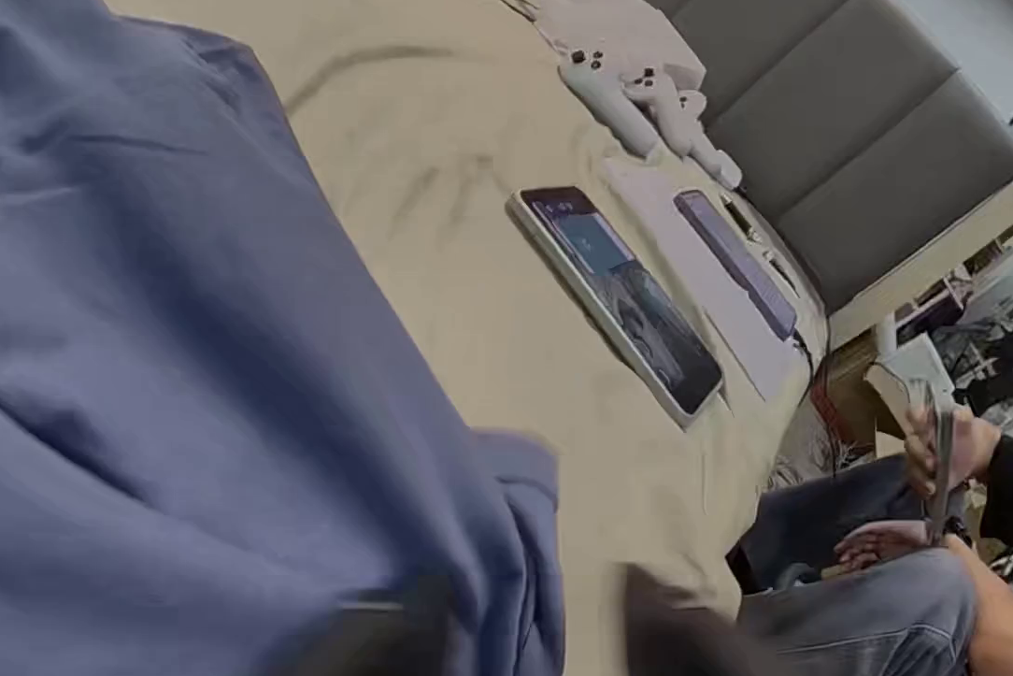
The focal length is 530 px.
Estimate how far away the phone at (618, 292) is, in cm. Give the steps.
Real span ≈ 15.2 cm
Opposite edges: (536, 188), (705, 403)
Span in pixels = √((705 − 536)² + (403 − 188)²) = 273 px
Distance from the camera = focal length × real span / span in pixels = 530 × 15.2 / 273 = 29.5 cm
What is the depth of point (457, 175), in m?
0.261
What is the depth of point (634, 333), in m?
0.273
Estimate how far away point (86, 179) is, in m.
0.110
